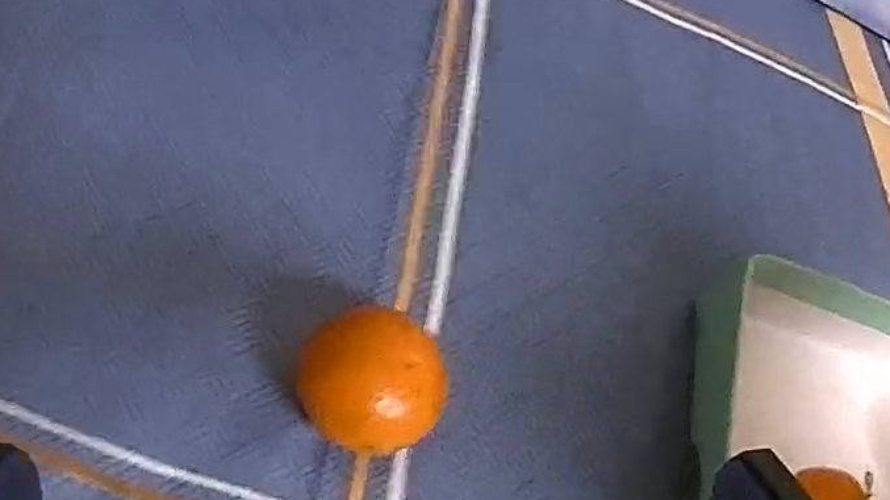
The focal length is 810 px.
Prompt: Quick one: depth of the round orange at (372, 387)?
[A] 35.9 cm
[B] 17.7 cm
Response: [B]

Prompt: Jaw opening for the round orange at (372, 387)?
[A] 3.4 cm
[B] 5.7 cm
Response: [A]

